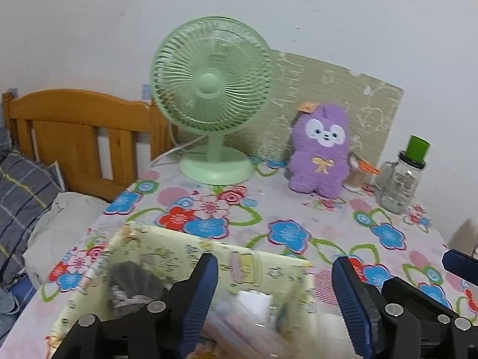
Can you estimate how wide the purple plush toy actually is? 12.3 cm.
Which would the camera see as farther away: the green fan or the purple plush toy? The purple plush toy.
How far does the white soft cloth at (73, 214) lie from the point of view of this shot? 43.8 cm.
